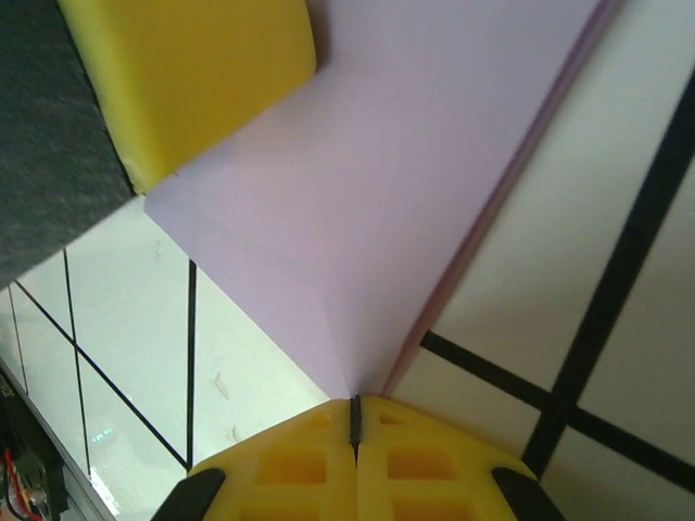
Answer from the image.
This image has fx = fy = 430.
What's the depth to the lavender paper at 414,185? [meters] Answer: ~0.075 meters
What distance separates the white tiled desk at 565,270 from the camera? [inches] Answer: ~2.5 inches
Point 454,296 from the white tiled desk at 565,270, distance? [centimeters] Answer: ~1.9 centimeters
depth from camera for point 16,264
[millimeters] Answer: ~61 millimeters
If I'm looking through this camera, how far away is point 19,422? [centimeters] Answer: ~30.6 centimeters
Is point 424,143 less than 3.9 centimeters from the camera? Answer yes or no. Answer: no
